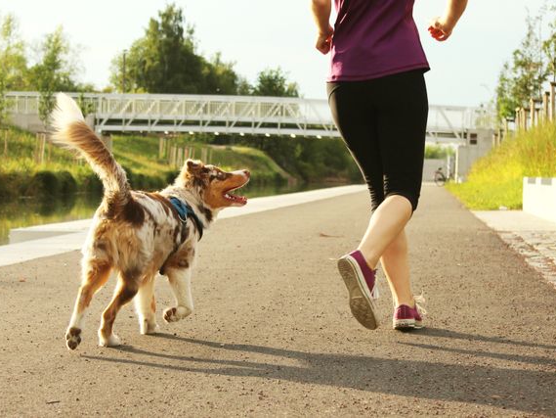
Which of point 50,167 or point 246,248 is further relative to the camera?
point 50,167

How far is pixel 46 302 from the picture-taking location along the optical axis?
6074mm

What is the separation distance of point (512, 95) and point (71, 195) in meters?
20.5

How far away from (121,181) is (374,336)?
168 cm

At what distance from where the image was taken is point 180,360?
4.34 metres

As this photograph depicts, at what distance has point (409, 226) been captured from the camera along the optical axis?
1439 centimetres

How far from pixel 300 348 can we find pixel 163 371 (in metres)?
0.86

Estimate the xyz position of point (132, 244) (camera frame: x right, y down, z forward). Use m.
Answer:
(-0.76, 0.18, 4.54)

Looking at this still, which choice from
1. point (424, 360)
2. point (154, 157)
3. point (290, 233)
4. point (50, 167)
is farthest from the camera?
point (154, 157)

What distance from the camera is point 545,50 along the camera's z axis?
28304 millimetres

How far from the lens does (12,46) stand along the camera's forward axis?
67.2 metres

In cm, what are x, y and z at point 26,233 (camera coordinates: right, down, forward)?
(-365, 36, 1265)

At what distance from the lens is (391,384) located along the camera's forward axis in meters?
3.84

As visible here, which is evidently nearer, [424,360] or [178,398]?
[178,398]

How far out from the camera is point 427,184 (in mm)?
60880

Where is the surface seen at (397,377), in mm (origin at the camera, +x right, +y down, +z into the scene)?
(546, 769, 3961)

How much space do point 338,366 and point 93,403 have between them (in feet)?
4.11

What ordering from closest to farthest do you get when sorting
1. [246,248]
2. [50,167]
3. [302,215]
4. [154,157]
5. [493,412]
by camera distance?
[493,412]
[246,248]
[302,215]
[50,167]
[154,157]

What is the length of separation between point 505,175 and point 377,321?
21.4 meters

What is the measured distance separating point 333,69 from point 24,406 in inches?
94.1

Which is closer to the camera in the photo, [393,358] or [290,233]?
[393,358]

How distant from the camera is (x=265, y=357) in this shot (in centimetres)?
439

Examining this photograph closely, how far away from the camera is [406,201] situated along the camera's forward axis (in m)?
4.61
